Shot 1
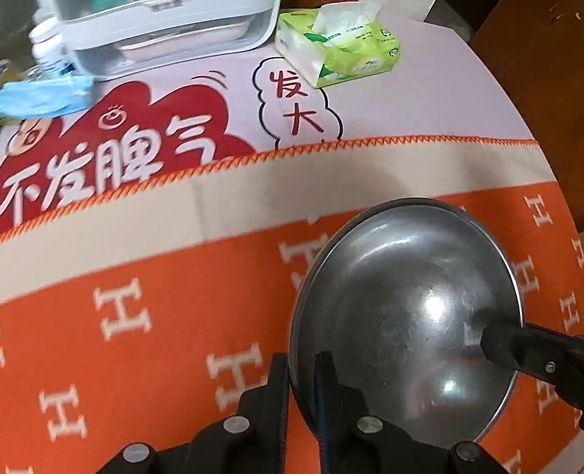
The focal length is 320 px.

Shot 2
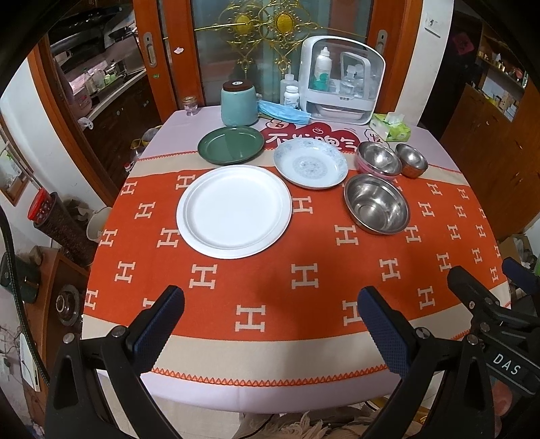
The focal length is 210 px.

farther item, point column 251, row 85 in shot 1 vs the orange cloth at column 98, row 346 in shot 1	Point column 251, row 85 in shot 1
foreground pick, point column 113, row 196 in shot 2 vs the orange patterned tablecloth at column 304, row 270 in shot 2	The orange patterned tablecloth at column 304, row 270 in shot 2
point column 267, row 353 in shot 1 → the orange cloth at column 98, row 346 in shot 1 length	5.9 inches
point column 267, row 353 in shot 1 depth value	10.0 inches
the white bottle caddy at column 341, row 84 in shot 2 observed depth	20.5 inches
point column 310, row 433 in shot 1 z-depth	9.3 inches
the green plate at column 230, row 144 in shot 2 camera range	20.7 inches
